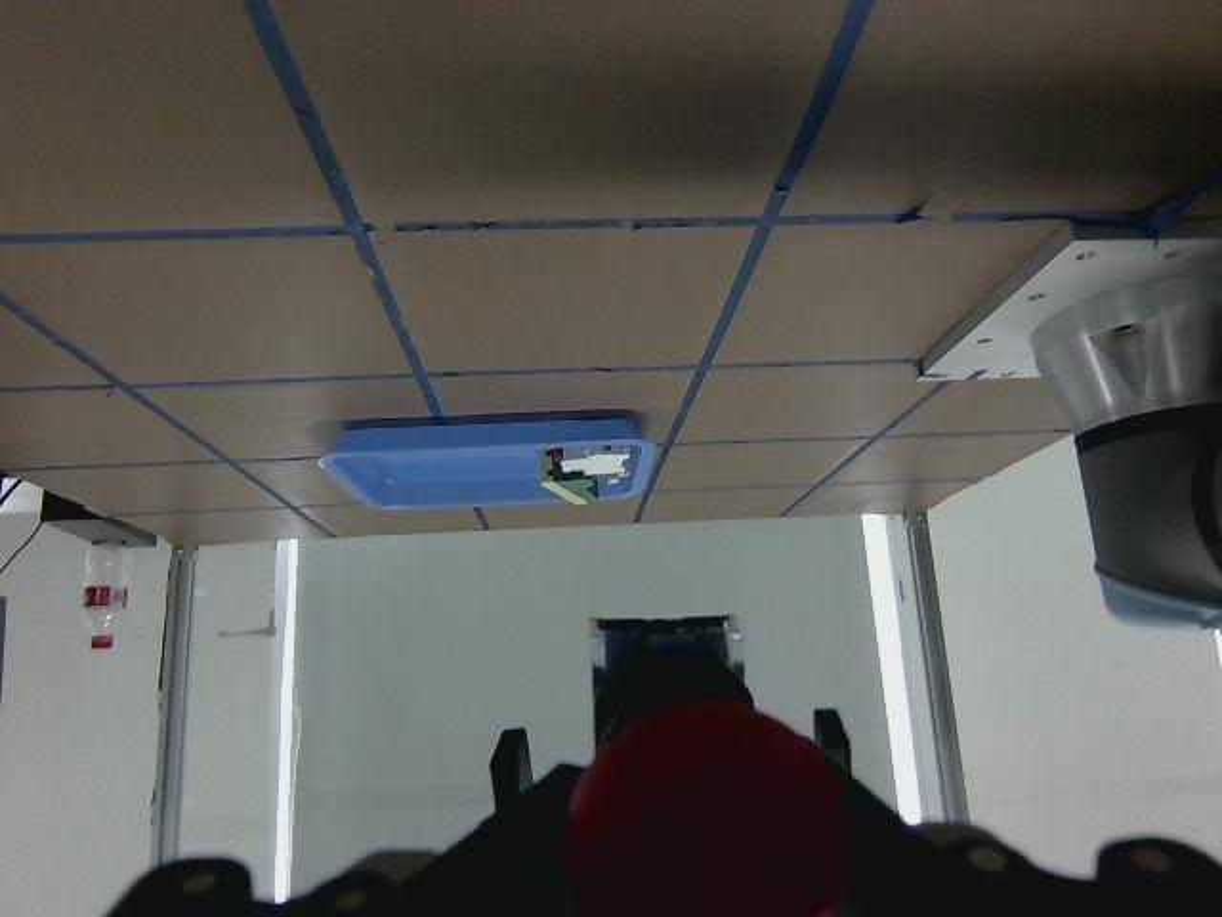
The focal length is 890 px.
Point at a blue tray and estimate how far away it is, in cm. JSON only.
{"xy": [405, 472], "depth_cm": 103.5}
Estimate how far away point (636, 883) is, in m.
0.11
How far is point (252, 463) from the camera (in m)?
0.97
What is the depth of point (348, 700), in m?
2.40
